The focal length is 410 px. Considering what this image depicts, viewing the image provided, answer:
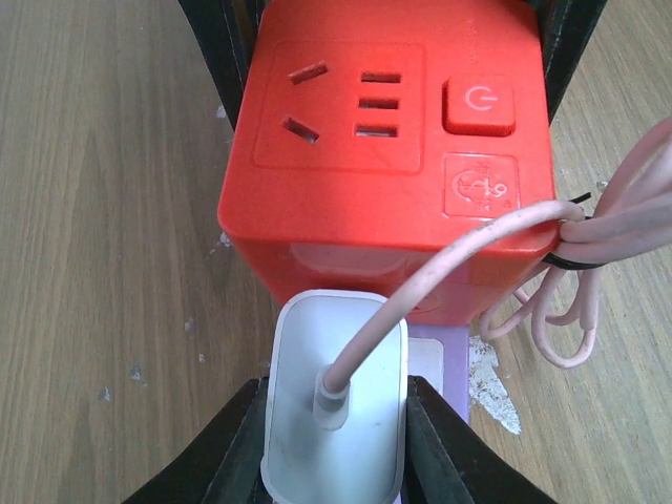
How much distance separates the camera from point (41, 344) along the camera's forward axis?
0.18 m

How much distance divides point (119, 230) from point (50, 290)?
41mm

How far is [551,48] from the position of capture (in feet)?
0.27

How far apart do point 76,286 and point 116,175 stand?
5.7 cm

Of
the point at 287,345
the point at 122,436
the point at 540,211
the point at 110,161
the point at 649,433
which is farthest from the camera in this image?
the point at 110,161

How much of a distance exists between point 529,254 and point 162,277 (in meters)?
0.16

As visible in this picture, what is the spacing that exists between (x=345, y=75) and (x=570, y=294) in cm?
11.8

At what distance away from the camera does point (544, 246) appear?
6.7 centimetres

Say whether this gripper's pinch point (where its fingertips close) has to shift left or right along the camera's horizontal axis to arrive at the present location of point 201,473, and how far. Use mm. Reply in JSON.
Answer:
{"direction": "left", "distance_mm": 19}

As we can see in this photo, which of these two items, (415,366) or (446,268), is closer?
(446,268)

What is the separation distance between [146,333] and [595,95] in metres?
0.21

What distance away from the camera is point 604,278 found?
148mm

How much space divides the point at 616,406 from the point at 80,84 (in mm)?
293

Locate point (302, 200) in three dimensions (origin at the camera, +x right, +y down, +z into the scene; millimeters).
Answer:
(-6, -10, 72)

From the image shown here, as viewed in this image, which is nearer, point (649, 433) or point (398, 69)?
point (398, 69)

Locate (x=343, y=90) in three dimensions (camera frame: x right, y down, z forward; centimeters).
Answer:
(0.2, -3.2, 8.0)

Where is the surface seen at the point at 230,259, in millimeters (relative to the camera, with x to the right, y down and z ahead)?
(-45, 2, 177)

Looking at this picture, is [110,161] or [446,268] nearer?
[446,268]

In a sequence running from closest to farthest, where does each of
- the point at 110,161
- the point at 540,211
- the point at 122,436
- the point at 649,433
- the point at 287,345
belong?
the point at 540,211
the point at 287,345
the point at 649,433
the point at 122,436
the point at 110,161

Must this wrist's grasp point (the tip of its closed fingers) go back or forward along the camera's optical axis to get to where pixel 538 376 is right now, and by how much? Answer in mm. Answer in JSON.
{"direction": "forward", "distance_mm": 47}

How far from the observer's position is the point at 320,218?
71 mm

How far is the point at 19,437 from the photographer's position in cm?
16.9

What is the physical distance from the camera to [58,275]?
0.19 metres

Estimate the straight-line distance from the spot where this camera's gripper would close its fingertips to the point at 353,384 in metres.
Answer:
0.01

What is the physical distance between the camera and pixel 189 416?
15.9cm

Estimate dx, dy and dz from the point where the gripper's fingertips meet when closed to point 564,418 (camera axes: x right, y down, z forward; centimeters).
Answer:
(7.6, 2.0, 4.2)

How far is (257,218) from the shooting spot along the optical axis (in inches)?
2.82
